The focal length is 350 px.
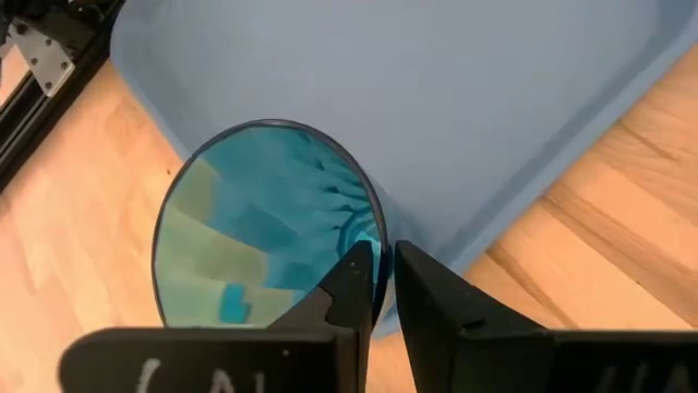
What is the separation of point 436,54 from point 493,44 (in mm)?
41

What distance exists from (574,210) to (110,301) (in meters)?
0.405

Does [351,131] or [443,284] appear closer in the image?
[443,284]

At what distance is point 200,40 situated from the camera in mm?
358

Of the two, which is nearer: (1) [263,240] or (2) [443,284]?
(2) [443,284]

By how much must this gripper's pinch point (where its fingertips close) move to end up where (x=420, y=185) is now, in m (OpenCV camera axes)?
(0.040, -0.030, 0.151)

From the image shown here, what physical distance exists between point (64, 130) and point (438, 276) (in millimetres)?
499

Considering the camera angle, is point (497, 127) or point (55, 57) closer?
point (497, 127)

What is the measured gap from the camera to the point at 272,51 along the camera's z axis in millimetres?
327

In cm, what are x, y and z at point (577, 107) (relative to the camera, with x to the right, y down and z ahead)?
(15.1, -6.2, 23.5)

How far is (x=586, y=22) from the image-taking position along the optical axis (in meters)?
0.243

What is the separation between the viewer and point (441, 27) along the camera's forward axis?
0.910ft

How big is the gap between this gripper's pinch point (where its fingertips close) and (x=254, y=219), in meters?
0.071

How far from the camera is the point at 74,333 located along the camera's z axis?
0.347 metres

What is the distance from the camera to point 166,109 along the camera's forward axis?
35.3 cm

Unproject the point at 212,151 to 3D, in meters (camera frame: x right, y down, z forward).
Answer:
(-0.051, -0.018, 0.129)

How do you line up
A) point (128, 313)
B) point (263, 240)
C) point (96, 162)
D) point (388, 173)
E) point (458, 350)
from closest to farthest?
point (458, 350) → point (263, 240) → point (388, 173) → point (128, 313) → point (96, 162)

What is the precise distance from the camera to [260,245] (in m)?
0.160

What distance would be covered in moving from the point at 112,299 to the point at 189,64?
0.244 meters

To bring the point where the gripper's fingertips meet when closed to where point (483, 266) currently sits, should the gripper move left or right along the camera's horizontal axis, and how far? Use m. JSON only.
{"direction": "right", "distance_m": 0.078}

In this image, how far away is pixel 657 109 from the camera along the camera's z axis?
8.69 inches

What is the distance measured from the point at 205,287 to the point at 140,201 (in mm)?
268

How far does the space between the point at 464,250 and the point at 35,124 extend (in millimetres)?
494

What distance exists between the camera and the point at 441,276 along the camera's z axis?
0.079 metres

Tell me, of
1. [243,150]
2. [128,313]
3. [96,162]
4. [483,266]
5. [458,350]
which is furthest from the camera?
[96,162]

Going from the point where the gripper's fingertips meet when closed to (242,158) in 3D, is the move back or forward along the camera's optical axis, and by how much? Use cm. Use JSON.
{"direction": "forward", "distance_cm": 2.8}

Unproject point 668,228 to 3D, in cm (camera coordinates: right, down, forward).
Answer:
(18.8, 1.7, 20.8)
